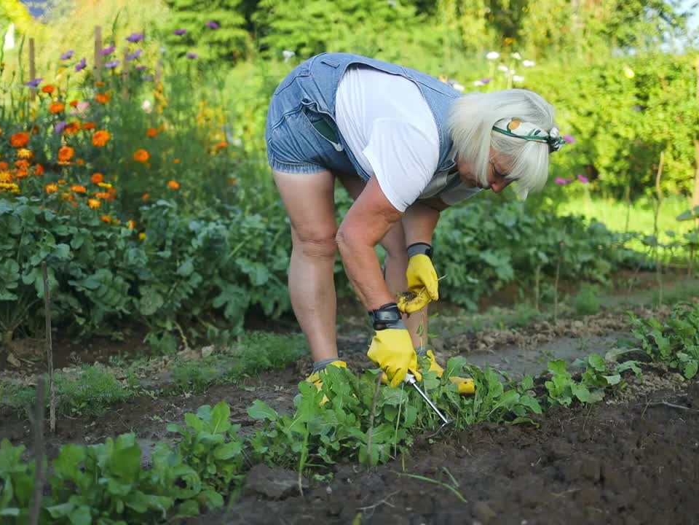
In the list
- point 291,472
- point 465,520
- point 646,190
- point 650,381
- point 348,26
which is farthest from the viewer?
point 348,26

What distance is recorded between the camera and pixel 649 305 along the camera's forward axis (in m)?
4.27

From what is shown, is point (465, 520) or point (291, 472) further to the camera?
point (291, 472)

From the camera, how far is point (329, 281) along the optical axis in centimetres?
268

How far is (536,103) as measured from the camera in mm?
2201

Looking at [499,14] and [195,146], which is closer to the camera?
[195,146]

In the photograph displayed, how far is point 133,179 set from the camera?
14.4 ft

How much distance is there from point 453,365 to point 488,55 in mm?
4755

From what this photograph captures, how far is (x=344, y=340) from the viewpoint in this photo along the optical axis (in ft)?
11.8

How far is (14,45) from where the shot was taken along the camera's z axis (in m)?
11.5

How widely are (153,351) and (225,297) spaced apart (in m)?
0.45

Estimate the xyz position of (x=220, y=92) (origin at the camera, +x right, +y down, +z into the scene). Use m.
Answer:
(-0.95, -1.26, 5.69)

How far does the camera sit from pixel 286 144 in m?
2.55

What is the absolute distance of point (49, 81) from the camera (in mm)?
9526

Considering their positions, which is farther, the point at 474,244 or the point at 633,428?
the point at 474,244

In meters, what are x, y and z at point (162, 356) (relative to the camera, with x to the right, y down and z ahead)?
(-0.80, 0.40, 3.30)

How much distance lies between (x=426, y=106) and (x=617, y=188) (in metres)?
7.45

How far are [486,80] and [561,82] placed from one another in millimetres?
3734

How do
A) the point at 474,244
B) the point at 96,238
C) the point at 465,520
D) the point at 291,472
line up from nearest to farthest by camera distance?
the point at 465,520
the point at 291,472
the point at 96,238
the point at 474,244

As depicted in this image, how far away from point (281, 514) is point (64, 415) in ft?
3.62

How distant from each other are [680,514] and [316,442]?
0.88m

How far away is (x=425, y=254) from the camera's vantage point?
8.96 ft

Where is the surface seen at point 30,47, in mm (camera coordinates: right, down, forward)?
(-2202, -1479, 5335)
